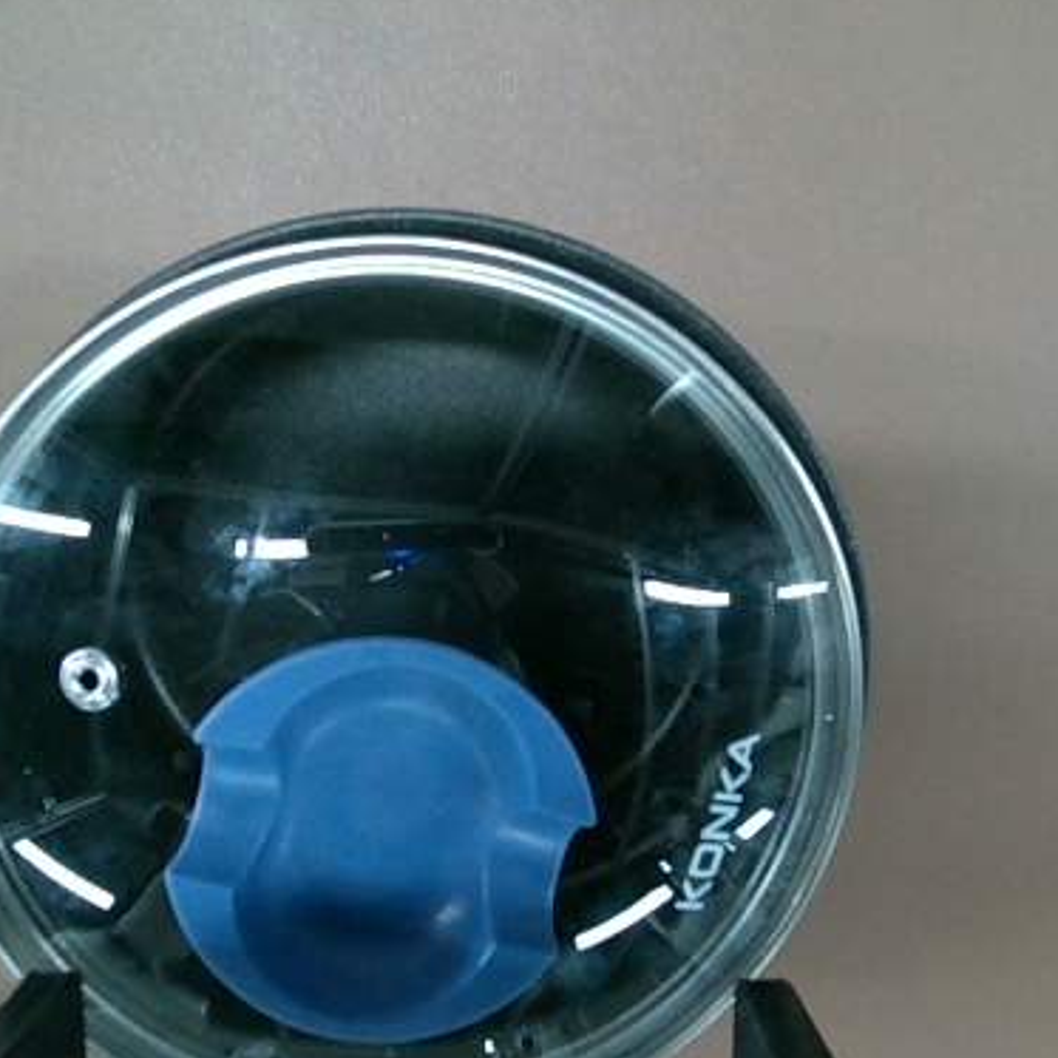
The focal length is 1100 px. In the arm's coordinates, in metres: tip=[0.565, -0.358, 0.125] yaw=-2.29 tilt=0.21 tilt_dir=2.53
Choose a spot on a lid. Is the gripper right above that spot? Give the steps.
Lid: at (390, 653)
Where the gripper would land: (413, 998)
Gap right in the image ≈ -0.001 m
Gap up in the image ≈ 0.055 m
Image right, in the arm's axes = (cos(yaw), sin(yaw)) = (cos(-2.29), sin(-2.29)) = (-0.659, -0.752)
Image up, in the arm's axes = (-sin(yaw), cos(yaw)) = (0.752, -0.659)
Move = gap right · image right + gap up · image up = -0.001 · (-0.659, -0.752) + 0.055 · (0.752, -0.659) = (0.042, -0.035) m
Target = tip + move = (0.565, -0.358) + (0.042, -0.035) = (0.607, -0.393) m
Distance to move = √(0.042² + (-0.035)²) = 0.055 m
Lined up (within 0.02 m)? 0.055 ≥ 0.02, so no
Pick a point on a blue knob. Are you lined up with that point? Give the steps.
Blue knob: at (395, 798)
Where the gripper would land: (413, 998)
Gap right in the image ≈ -0.001 m
Gap up in the image ≈ 0.034 m
Image right, in the arm's axes = (cos(yaw), sin(yaw)) = (cos(-2.29), sin(-2.29)) = (-0.659, -0.752)
Image up, in the arm's axes = (-sin(yaw), cos(yaw)) = (0.752, -0.659)
Move = gap right · image right + gap up · image up = -0.001 · (-0.659, -0.752) + 0.034 · (0.752, -0.659) = (0.026, -0.022) m
Target = tip + move = (0.565, -0.358) + (0.026, -0.022) = (0.591, -0.380) m
Distance to move = √(0.026² + (-0.022)²) = 0.034 m
Lined up (within 0.02 m)? 0.034 ≥ 0.02, so no
